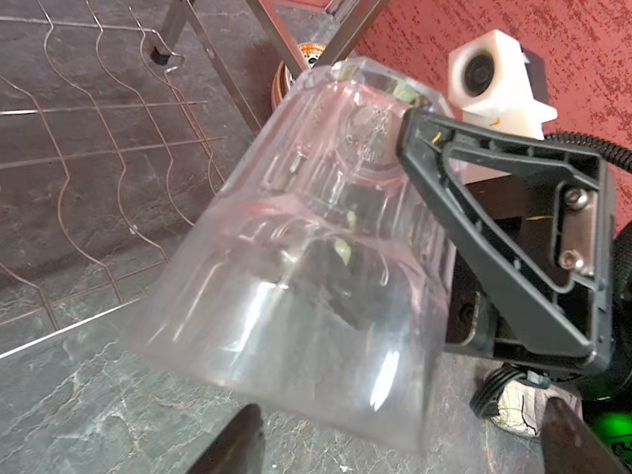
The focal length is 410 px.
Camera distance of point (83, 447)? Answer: 29.5 centimeters.
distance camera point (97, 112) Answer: 39.6 centimeters.
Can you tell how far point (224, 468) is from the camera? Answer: 8.4 centimeters.
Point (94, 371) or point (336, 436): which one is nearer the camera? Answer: Point (94, 371).
